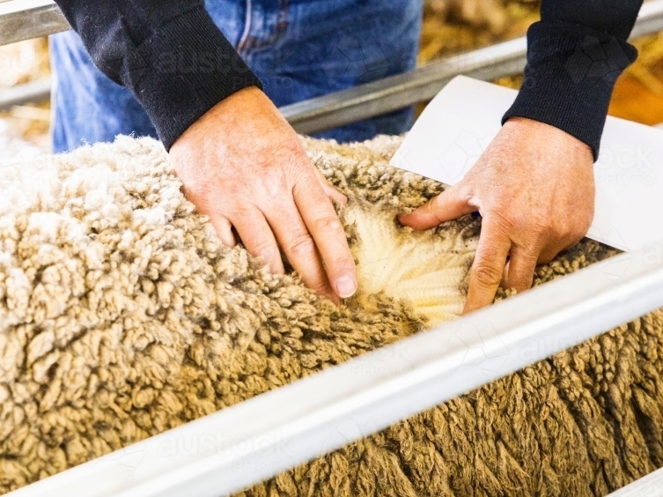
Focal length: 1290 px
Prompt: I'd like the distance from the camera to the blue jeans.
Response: The photo places the blue jeans at a depth of 132 cm.

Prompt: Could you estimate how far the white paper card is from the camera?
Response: The camera sees the white paper card at a depth of 109 cm.

